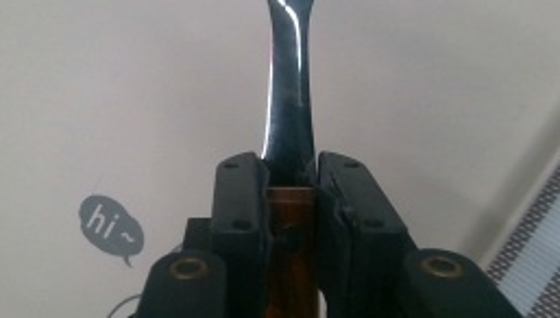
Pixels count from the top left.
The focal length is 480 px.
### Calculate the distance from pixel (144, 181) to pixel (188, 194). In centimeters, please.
1.9cm

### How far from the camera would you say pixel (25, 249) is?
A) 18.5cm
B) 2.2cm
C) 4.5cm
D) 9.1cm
A) 18.5cm

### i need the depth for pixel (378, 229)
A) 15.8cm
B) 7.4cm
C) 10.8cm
B) 7.4cm

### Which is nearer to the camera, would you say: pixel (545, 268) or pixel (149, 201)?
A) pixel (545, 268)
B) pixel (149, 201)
A) pixel (545, 268)

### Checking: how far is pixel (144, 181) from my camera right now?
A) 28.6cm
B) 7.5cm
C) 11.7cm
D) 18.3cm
D) 18.3cm

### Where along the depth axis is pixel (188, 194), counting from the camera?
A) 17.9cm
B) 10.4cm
A) 17.9cm

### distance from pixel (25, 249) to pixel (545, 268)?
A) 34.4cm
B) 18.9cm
B) 18.9cm

